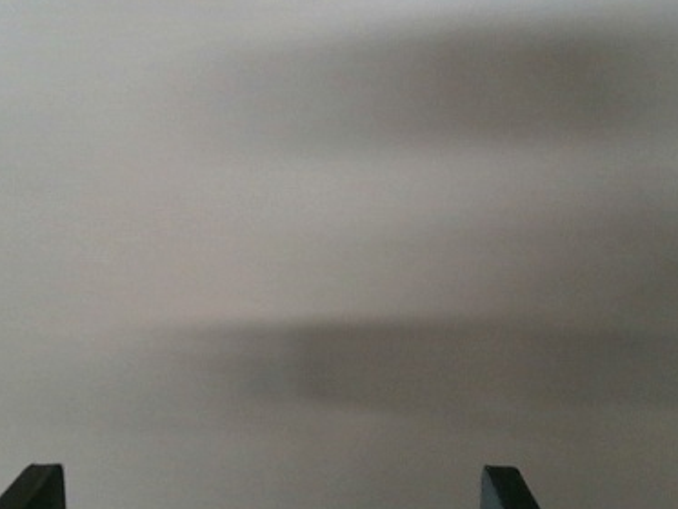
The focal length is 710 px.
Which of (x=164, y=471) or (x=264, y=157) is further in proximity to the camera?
(x=164, y=471)

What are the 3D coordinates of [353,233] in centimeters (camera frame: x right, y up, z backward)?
(0.4, 0.6, -20.7)

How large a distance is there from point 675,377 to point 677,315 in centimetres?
1.9

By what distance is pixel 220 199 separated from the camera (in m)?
0.214

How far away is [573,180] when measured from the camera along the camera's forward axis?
187 millimetres

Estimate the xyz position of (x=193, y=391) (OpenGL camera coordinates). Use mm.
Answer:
(-50, -47, -243)

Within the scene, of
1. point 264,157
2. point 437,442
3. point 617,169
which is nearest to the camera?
point 617,169

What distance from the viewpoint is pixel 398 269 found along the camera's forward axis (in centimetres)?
20.8

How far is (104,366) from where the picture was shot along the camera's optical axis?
248 millimetres

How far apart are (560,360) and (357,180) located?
0.257 ft

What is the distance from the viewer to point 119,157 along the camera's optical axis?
21.7 cm

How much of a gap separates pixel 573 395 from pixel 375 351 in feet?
0.194

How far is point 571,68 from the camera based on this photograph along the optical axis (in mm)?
177

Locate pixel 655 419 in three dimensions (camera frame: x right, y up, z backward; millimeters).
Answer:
(90, -47, -206)

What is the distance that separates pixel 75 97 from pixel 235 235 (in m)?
0.066

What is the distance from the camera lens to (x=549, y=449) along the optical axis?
21.8cm

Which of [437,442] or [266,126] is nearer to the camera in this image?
[266,126]

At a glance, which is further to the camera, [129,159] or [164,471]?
[164,471]

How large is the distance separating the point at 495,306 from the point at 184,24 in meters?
0.120

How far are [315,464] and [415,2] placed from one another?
0.152 metres

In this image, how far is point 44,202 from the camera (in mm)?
230

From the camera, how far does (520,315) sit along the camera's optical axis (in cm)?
20.4

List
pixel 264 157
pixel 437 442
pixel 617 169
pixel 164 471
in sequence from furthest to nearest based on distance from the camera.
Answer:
1. pixel 164 471
2. pixel 437 442
3. pixel 264 157
4. pixel 617 169
